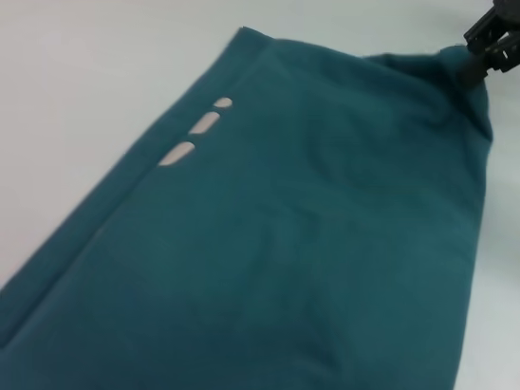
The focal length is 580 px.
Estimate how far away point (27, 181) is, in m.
0.37
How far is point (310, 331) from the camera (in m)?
0.32
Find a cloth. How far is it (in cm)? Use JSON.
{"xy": [262, 280], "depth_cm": 34.1}
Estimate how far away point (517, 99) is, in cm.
58.8
